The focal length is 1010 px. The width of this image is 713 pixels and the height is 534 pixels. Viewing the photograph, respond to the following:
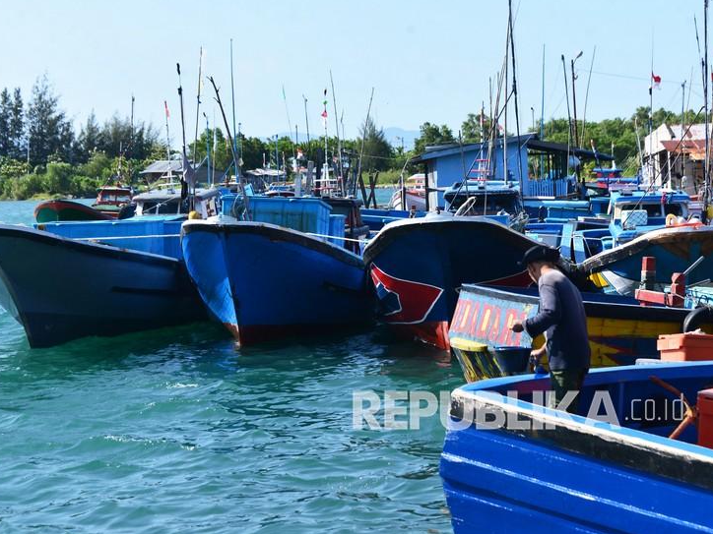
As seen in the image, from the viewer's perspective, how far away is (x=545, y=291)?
6.44 m

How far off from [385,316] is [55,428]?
6158 millimetres

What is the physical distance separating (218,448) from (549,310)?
497 centimetres

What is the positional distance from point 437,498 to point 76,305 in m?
9.62

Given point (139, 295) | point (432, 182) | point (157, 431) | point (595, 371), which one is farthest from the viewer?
point (432, 182)

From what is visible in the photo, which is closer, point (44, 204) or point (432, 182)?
point (44, 204)

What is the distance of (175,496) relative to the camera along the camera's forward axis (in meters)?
8.76

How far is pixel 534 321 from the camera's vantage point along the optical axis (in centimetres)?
635

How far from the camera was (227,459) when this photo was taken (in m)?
9.90

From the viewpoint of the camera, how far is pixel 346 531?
25.6ft

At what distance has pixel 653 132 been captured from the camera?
4430 centimetres

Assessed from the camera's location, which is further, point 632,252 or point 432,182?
point 432,182

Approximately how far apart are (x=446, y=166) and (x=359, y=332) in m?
16.6

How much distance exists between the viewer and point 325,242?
16.0 m

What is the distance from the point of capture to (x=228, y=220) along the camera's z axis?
49.4 ft

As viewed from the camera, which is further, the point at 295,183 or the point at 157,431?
the point at 295,183

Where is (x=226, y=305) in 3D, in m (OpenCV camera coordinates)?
(-2.08, 0.61, 16.08)

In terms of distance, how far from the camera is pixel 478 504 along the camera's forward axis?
5.37m

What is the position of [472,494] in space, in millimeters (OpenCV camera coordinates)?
(617, 1213, 5393)

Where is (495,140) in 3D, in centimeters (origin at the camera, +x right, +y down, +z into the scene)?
(359, -327, 2603)

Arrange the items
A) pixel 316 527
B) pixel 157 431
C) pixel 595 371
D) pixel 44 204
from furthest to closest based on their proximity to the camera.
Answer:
pixel 44 204 → pixel 157 431 → pixel 316 527 → pixel 595 371

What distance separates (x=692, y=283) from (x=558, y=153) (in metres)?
24.5

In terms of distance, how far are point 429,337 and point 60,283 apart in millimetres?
5891
